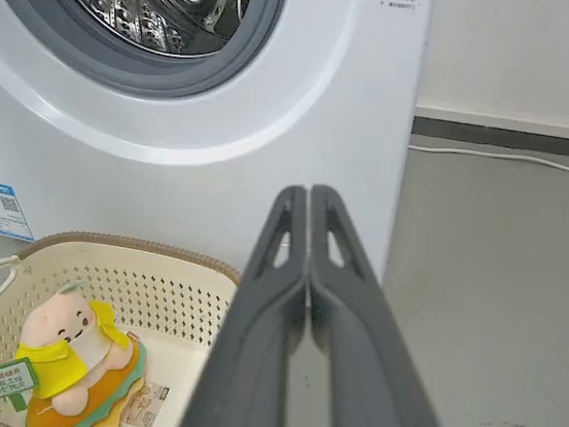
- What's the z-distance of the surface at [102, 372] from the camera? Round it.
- About 57 cm.
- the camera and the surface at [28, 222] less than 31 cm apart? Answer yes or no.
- No.
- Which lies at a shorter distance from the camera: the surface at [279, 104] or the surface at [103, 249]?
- The surface at [279, 104].
